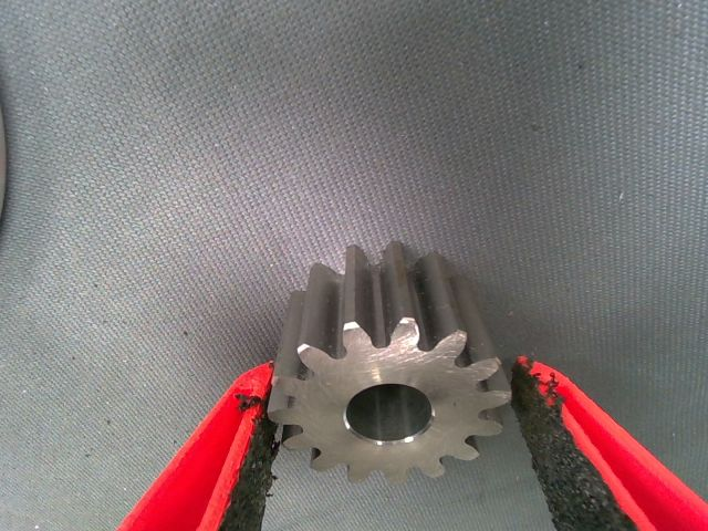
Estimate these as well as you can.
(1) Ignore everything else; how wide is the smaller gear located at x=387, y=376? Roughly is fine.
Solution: About 4 centimetres
